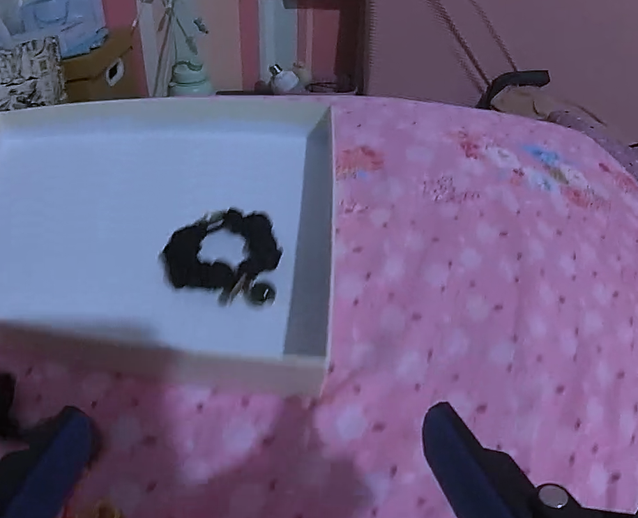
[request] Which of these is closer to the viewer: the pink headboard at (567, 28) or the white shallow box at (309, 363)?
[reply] white shallow box
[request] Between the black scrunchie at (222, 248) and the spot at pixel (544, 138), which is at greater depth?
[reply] spot at pixel (544, 138)
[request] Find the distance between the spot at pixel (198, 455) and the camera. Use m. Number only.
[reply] 0.164
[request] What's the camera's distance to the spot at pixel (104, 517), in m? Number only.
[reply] 0.136
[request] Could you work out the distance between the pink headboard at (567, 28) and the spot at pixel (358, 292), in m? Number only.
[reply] 1.074
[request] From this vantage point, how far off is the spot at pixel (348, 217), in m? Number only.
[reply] 0.284
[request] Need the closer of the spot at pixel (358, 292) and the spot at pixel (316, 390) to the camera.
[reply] spot at pixel (316, 390)
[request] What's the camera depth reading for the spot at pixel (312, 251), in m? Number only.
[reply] 0.251
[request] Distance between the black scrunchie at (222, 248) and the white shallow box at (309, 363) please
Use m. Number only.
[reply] 0.113
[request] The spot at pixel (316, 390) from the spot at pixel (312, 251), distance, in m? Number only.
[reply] 0.092
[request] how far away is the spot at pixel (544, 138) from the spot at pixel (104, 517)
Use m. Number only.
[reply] 0.498
